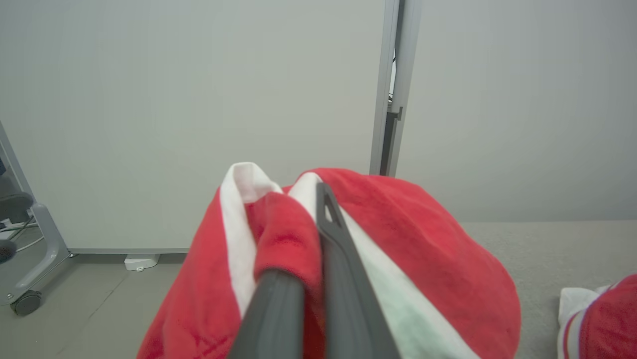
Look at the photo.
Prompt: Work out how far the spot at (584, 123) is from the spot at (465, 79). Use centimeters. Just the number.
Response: 38.5

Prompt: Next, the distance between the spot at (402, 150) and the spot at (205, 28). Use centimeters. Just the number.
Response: 54.2

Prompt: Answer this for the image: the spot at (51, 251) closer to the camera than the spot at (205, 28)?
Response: No

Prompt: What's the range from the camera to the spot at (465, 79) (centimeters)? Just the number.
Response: 56.9

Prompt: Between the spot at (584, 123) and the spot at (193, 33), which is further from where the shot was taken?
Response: spot at (584, 123)

